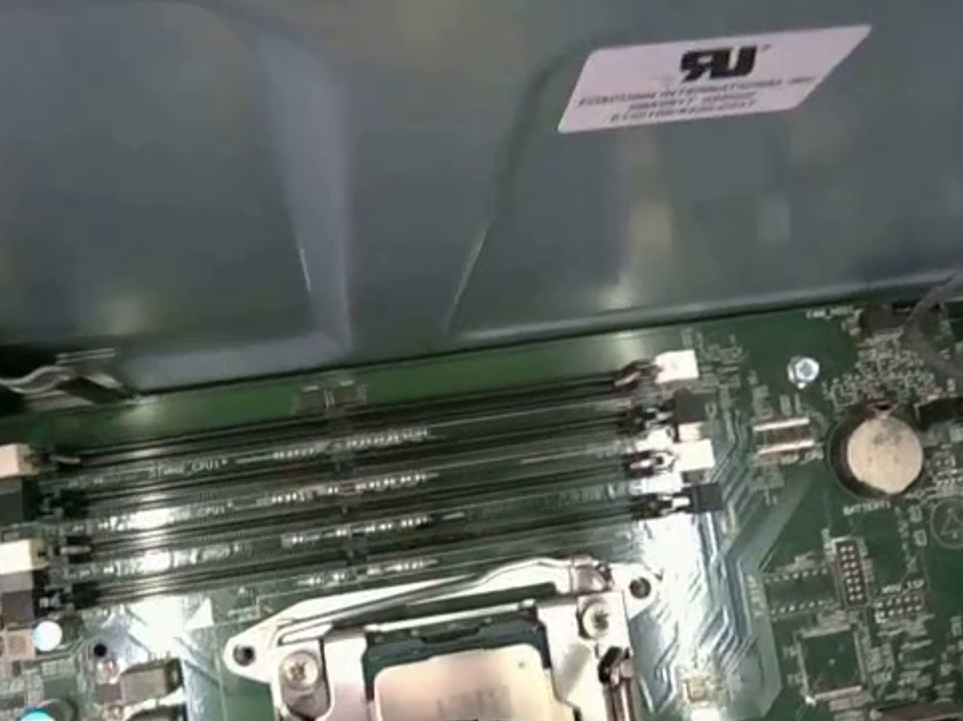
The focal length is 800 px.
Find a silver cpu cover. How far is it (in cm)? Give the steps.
Pixel: (521, 643)
Endpoints: (274, 707), (636, 685)
Span in pixels = √((636 - 274)² + (707 - 685)²) = 363 px
Physical span ≈ 8.3 cm
Distance = focal length · physical span / span in pixels = 800 · 8.3 / 363 = 18.3 cm
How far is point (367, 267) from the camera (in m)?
0.131
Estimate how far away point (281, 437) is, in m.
0.186
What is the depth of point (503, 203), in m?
0.112
